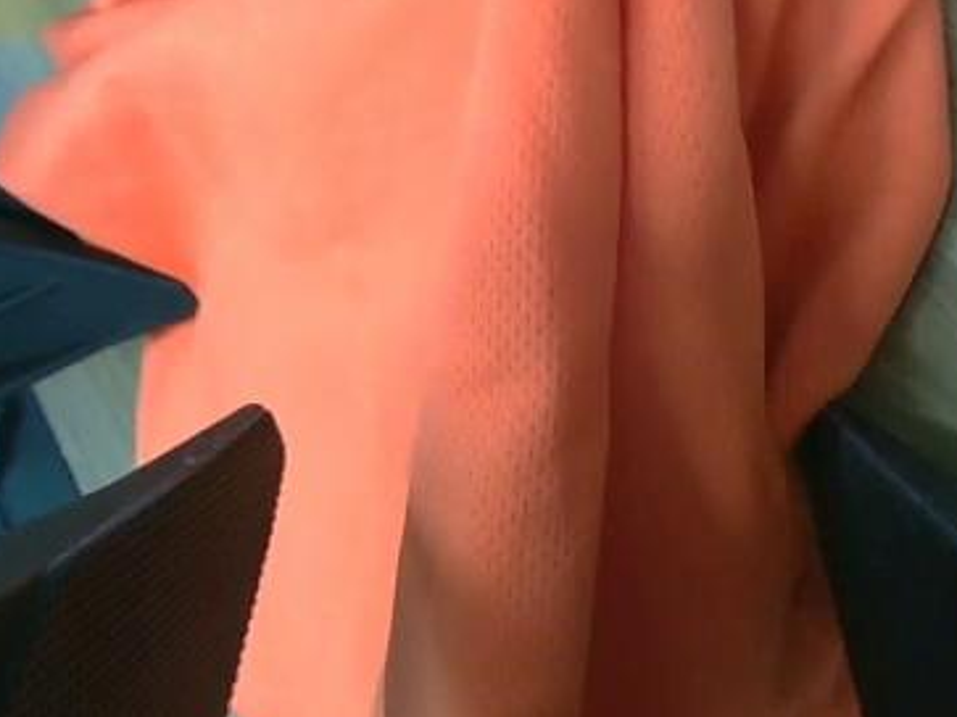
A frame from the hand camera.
Prompt: Tell me the distance from the viewpoint to the orange cloth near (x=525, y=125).
Response: 10.9 centimeters

Prompt: Within 3 centimeters, is the end effector aimed at the orange cloth?
Response: no

